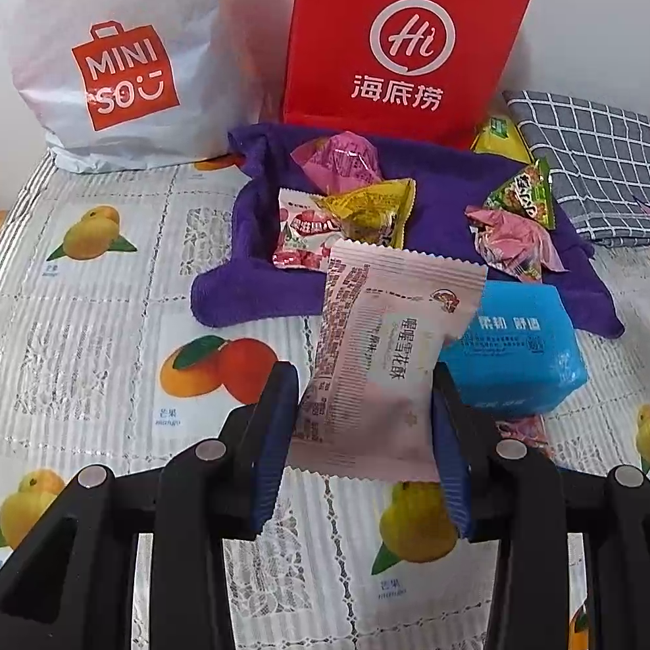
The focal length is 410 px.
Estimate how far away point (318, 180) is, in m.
0.341
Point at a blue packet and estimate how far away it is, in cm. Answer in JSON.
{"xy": [517, 361], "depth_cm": 24.2}
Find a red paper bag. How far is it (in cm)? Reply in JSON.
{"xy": [407, 14], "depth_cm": 32.2}
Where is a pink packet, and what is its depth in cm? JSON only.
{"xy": [393, 305], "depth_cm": 12.2}
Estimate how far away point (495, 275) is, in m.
0.365
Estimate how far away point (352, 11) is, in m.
0.316
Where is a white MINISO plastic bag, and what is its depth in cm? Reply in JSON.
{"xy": [133, 70], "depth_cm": 28.5}
